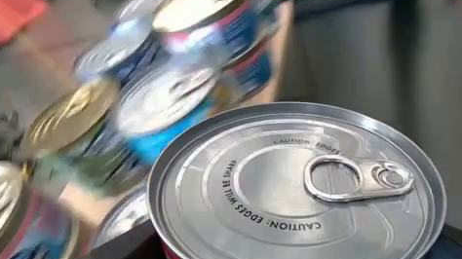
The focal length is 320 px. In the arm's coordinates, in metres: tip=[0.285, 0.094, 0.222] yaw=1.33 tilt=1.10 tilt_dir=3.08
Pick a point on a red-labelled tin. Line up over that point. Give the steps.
Red-labelled tin: at (296, 222)
Spot straight below the gripper: (293, 226)
Offset right in the image ≈ 0.006 m
Offset up in the image ≈ -0.013 m
Image right, in the arm's axes = (cos(yaw), sin(yaw)) = (cos(1.33), sin(1.33)) = (0.238, 0.971)
Image up, in the arm's axes = (-sin(yaw), cos(yaw)) = (-0.971, 0.238)
Move = offset right × image right + offset up × image up = 0.006 × (0.238, 0.971) + (-0.013) × (-0.971, 0.238) = (0.014, 0.003) m
Target = tip + move = (0.285, 0.094) + (0.014, 0.003) = (0.299, 0.097) m
Distance to move = √(0.014² + 0.003²) = 0.014 m
Lined up before moving (within 0.02 m)? 0.014 < 0.02, so yes
